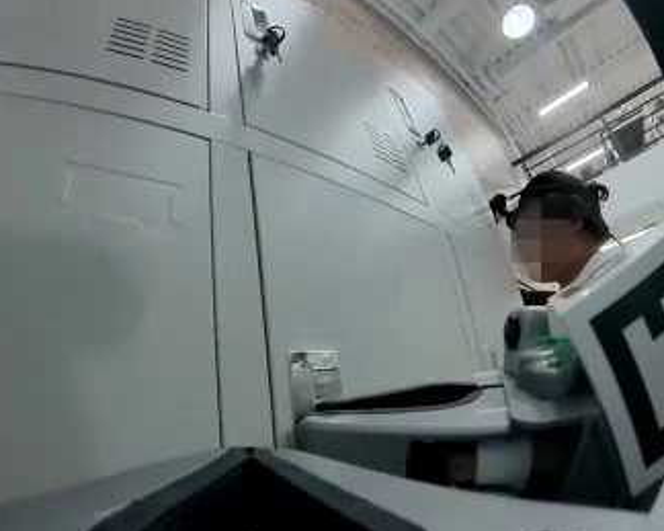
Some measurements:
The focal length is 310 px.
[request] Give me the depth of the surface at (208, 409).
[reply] Depth: 12.6 cm.
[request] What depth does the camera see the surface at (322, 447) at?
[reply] I'd say 14.0 cm.
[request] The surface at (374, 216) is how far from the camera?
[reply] The camera is 29.8 cm from the surface at (374, 216).
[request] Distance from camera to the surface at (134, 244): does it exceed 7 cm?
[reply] Yes
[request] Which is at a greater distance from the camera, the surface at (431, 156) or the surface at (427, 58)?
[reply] I think the surface at (427, 58).
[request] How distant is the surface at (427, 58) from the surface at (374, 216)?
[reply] The distance is about 494.3 cm.
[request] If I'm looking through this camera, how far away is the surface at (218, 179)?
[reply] Approximately 18.8 cm.
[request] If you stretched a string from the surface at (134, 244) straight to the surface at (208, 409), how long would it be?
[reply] About 9.0 cm apart.
